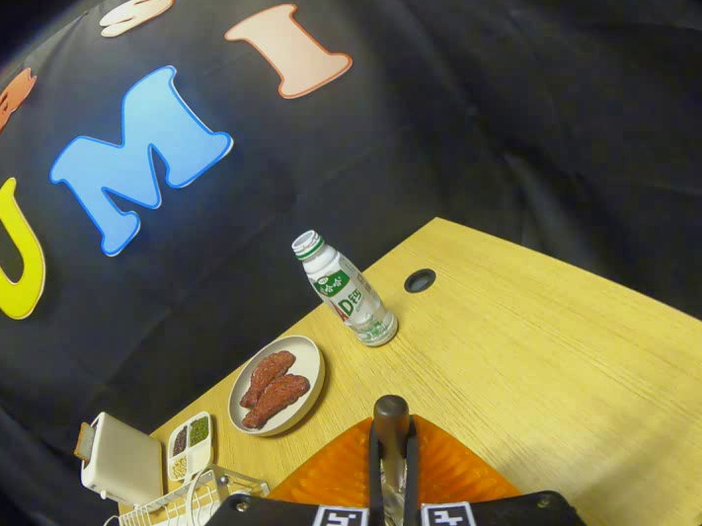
From where the picture was taken, the spot at pixel (283, 176) is about 603 millimeters away.
In the comparison between the spot at pixel (606, 214) and the spot at pixel (300, 418), the closer to the camera is the spot at pixel (300, 418).
In this photo, of the spot at pixel (415, 388) and the spot at pixel (190, 133), the one closer to the camera is the spot at pixel (415, 388).
The distance between the lens and the spot at pixel (283, 427) is 371 millimeters.
Measured point to point, the spot at pixel (606, 214) and the spot at pixel (283, 176) are 649 millimeters apart.
